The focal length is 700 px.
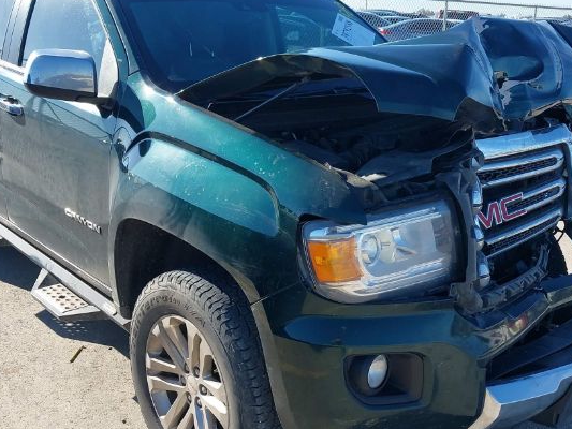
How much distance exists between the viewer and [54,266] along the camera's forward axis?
3.52 meters

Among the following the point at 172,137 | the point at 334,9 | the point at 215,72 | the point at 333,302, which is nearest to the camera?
the point at 333,302

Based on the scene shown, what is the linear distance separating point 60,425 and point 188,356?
0.94 m

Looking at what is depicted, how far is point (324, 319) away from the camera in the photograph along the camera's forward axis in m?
2.09

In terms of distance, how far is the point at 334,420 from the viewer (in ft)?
6.96

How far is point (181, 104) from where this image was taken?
8.50 ft

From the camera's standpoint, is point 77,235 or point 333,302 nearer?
point 333,302

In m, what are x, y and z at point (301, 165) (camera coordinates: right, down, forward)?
(0.05, -0.15, 2.17)

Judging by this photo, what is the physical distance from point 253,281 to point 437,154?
724mm

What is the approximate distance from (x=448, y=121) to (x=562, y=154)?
0.86 m

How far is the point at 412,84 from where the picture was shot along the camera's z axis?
2072 mm

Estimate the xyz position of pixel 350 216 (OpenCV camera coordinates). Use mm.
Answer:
(189, 5, 2055)

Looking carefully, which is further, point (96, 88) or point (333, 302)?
point (96, 88)

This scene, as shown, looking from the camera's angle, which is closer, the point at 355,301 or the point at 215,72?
the point at 355,301

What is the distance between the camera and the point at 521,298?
2473 mm

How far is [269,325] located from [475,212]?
76cm

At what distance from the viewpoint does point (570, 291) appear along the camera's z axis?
2.63 m

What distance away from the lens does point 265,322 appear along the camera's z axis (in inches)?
85.5

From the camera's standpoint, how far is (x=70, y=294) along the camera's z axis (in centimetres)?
351

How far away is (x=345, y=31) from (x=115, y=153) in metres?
1.72

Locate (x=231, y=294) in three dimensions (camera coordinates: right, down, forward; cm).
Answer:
(-19, 27, 239)

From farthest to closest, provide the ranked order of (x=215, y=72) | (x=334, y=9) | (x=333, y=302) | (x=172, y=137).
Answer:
(x=334, y=9), (x=215, y=72), (x=172, y=137), (x=333, y=302)

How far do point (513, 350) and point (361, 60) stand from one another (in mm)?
1200
